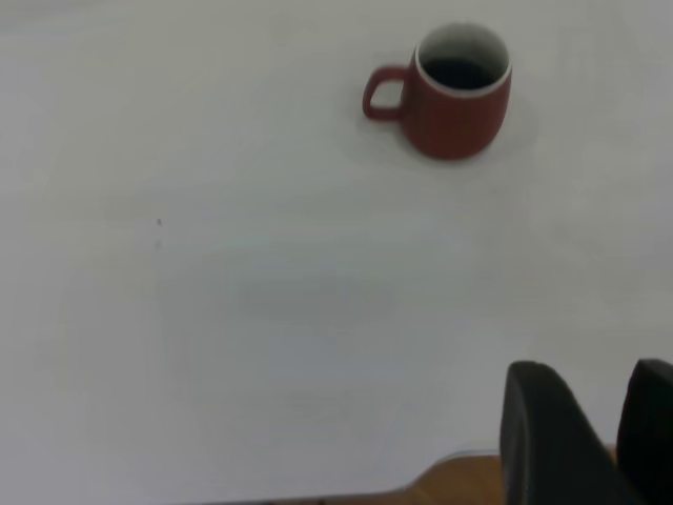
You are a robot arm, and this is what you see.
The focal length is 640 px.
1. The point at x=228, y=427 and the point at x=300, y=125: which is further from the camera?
The point at x=300, y=125
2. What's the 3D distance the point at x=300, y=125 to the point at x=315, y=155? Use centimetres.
3.8 cm
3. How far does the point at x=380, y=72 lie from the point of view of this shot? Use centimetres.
58.4 cm
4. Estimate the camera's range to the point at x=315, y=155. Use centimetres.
60.1 cm
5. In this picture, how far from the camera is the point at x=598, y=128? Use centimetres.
61.0 cm
